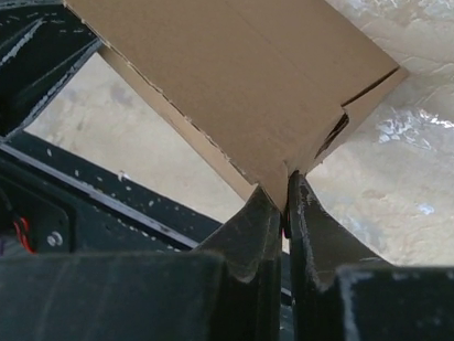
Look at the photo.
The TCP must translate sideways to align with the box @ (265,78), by 0.006 meters to the left.
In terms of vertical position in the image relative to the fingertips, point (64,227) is further down.
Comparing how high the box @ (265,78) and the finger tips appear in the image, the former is higher.
